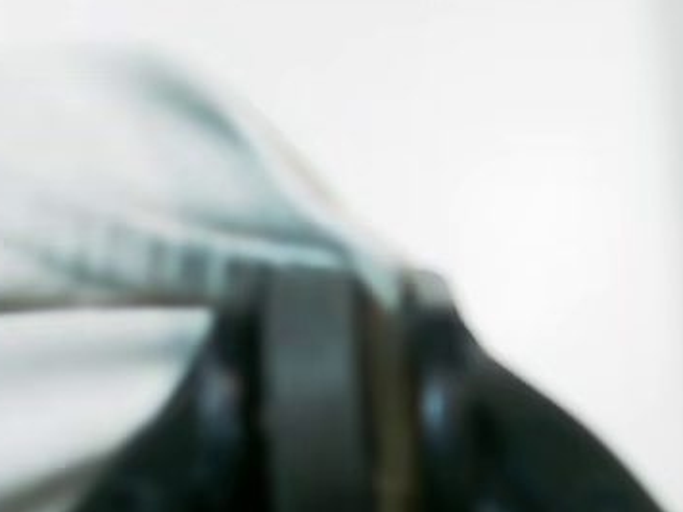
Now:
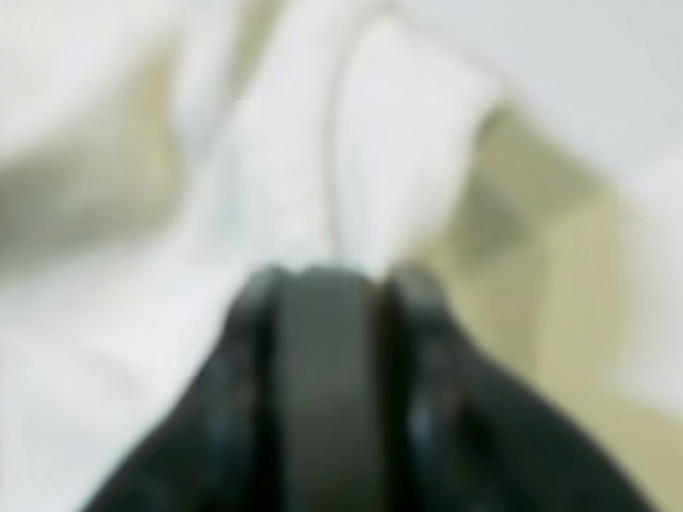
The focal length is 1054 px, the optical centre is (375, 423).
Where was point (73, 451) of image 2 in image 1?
out of view
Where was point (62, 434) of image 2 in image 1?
out of view
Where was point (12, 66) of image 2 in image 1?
hidden
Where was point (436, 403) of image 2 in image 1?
on the gripper
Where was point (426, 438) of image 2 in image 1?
on the gripper
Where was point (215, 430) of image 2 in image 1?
on the gripper
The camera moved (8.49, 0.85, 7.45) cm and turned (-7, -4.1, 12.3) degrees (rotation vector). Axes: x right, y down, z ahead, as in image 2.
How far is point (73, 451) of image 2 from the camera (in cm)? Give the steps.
Same point in image 1: out of view, so can't triangulate
Depth by eye ≈ 14.0 cm
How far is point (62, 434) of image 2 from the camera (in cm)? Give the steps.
Same point in image 1: out of view, so can't triangulate
Depth by eye ≈ 14.0 cm
